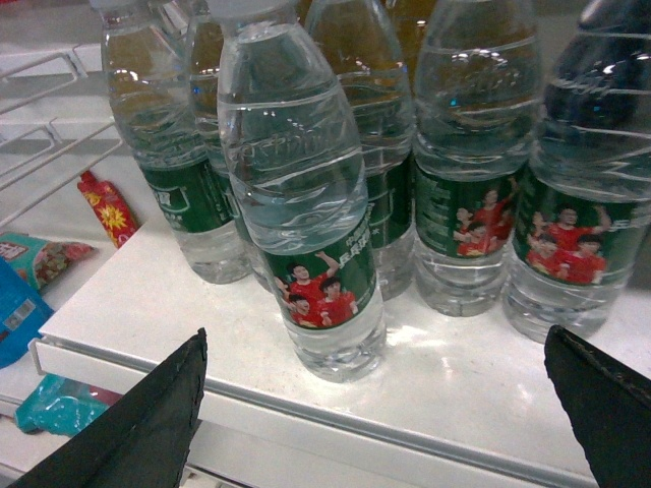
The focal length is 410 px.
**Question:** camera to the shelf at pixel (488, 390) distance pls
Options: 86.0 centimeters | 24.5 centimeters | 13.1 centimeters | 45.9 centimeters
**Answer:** 24.5 centimeters

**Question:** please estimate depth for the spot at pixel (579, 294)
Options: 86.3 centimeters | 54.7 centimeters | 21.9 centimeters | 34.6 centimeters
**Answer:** 21.9 centimeters

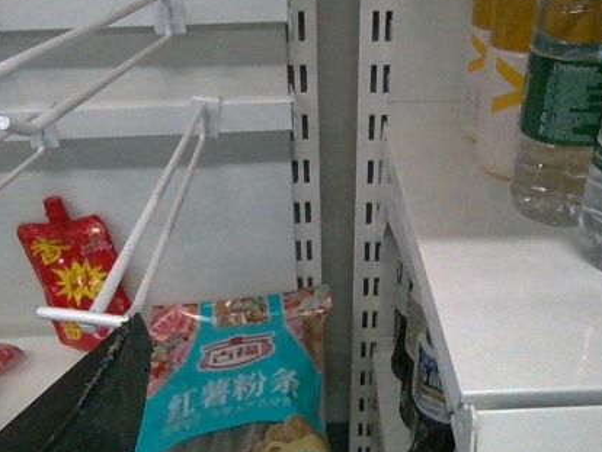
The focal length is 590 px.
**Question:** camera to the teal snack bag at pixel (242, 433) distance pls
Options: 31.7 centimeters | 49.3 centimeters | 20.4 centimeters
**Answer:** 49.3 centimeters

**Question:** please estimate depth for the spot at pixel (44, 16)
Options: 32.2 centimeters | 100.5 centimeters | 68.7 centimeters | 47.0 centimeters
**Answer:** 47.0 centimeters

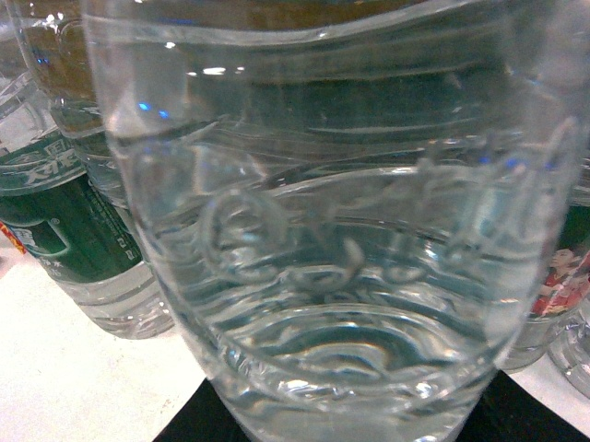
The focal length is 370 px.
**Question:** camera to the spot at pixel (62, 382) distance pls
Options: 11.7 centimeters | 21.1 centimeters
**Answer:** 21.1 centimeters

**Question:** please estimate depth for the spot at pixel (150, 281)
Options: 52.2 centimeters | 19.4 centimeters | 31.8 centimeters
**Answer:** 19.4 centimeters

